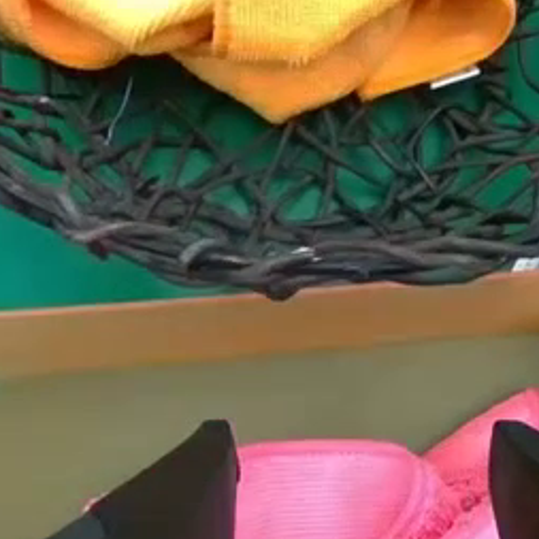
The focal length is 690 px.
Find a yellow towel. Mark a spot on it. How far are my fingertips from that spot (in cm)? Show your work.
Where the fingertips would meet: at (369, 457), depth ≈ 10.9 cm
Yellow towel: at (297, 30), depth ≈ 23.0 cm
Ahead = object depth - fingertip depth = 23.0 - 10.9 = 12.1 cm
Right of the fingertips ≈ -1.2 cm
Down from the fingertips ≈ -12.2 cm
Straight-line distance = √(ahead² + right² + down²) = √(12.1² + (-1.2)² + (-12.2)²) = 17.2 cm
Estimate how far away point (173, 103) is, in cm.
28.4
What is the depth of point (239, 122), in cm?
28.9
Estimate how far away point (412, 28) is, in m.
0.274
